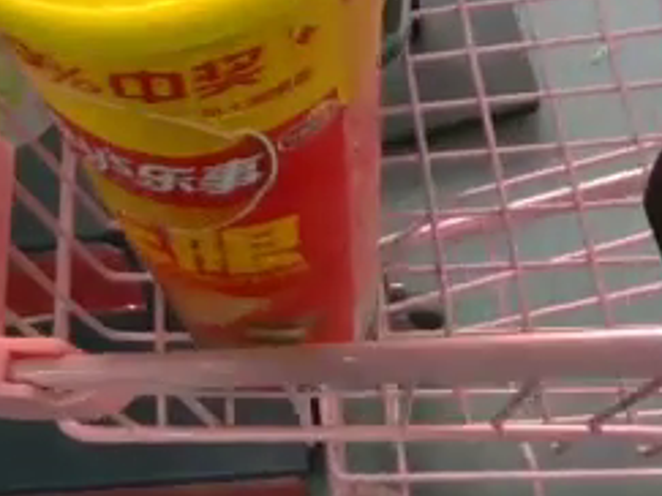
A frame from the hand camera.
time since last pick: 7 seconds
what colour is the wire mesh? pink
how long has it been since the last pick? it's been 7 seconds since the last pick.
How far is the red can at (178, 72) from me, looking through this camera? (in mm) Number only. 116
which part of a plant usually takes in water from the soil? the roots usually take in water from the soil.
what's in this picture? a red and yellow snack canister with chinese writing is standing in a pink wire basket or cart.
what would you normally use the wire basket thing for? holding or carrying items
